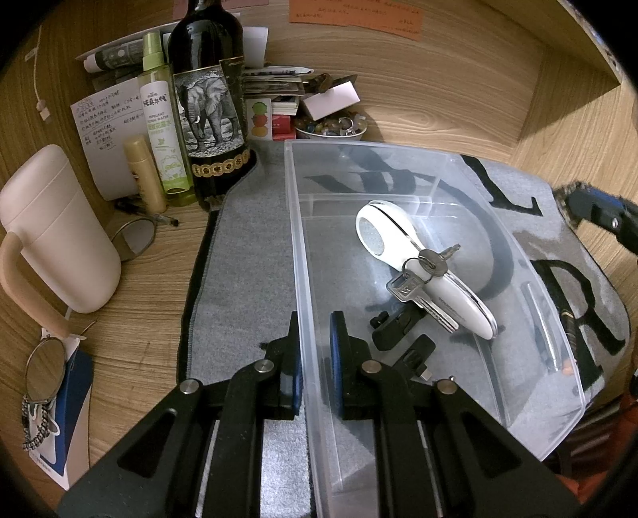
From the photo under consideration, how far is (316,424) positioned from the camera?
0.070m

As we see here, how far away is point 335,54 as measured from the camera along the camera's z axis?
28.1cm

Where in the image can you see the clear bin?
(514,255)

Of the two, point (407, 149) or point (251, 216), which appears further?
point (251, 216)

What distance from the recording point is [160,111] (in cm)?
17.4

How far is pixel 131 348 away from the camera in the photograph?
0.151 metres

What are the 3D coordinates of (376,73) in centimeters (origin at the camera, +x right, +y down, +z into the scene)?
(9.3, -30.1, 30.9)

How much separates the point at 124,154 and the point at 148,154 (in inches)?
1.46

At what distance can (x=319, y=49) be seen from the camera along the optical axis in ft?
0.891

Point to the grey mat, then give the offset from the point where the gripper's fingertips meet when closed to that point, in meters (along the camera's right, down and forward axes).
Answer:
[247, 255], offset (-0.061, -0.037, 0.075)

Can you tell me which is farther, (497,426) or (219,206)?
(219,206)

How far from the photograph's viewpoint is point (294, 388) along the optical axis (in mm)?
72

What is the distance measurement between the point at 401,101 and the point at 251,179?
30.8cm

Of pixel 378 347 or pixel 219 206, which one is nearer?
pixel 378 347

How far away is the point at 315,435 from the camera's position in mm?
69

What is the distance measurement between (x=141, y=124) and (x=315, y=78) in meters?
0.240

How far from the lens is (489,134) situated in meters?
0.393

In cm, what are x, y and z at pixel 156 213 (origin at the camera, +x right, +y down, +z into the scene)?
(-20.2, -5.5, 25.1)
